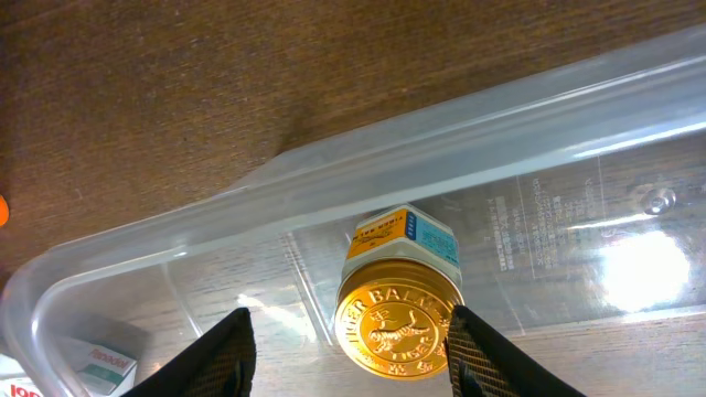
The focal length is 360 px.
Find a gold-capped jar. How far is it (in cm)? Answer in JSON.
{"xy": [400, 286], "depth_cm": 10.3}
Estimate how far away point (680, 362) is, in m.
0.159
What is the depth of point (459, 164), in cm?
14.1
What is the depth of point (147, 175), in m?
0.167
